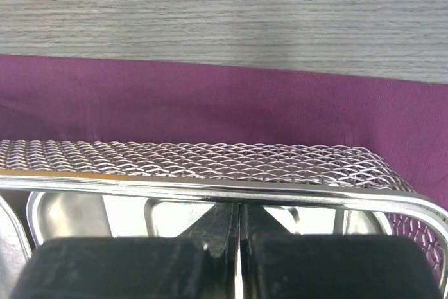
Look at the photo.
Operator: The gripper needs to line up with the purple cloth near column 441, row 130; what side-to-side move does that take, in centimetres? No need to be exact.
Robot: right: 10 cm
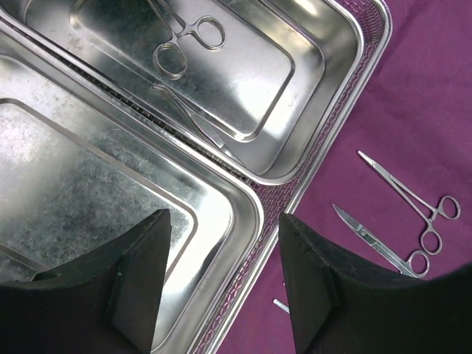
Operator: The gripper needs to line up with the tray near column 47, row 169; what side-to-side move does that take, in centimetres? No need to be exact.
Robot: left: 13 cm
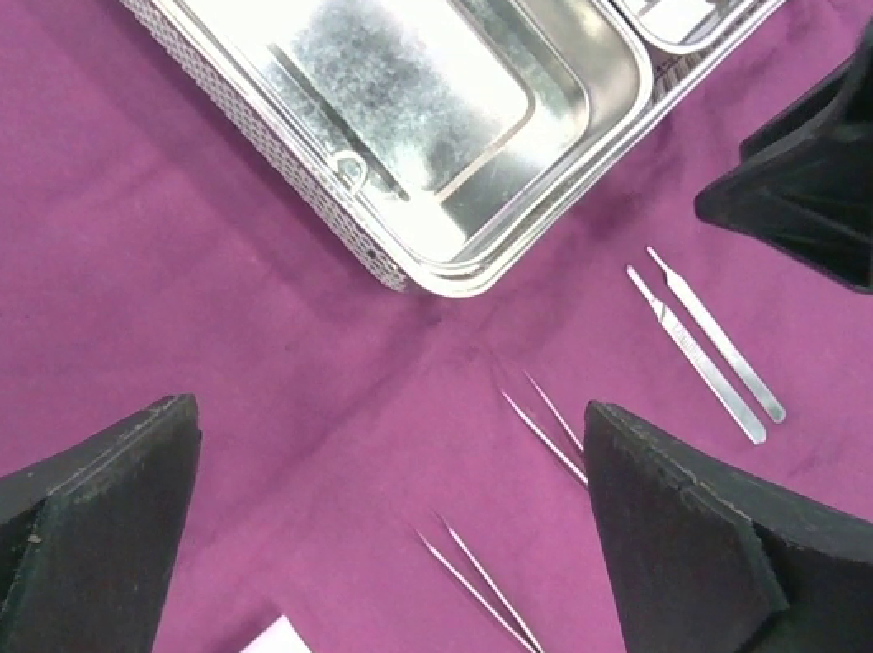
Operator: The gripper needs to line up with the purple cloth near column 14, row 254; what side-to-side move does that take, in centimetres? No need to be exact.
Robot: left: 17 cm
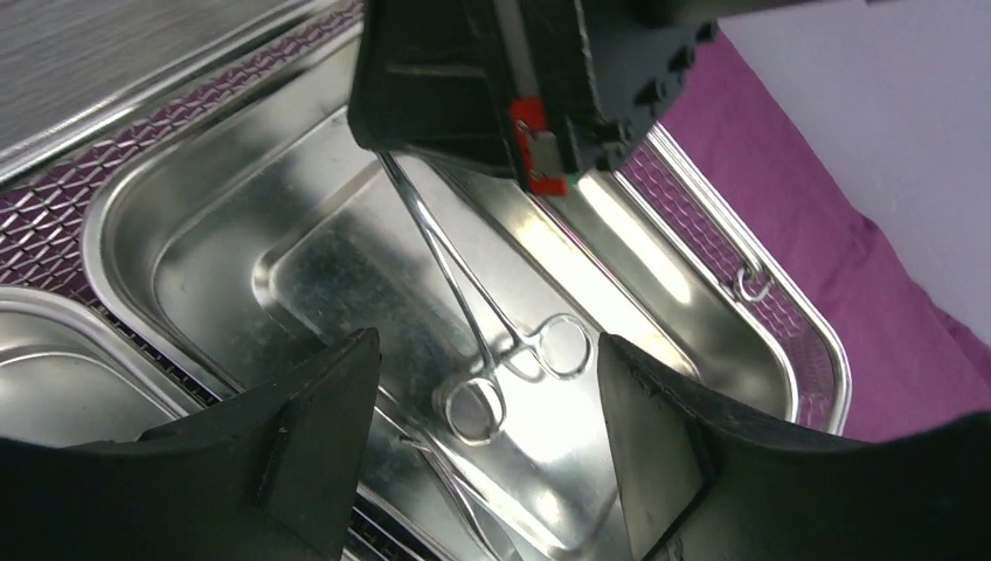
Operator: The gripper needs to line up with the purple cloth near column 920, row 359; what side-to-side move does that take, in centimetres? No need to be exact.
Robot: right: 32 cm
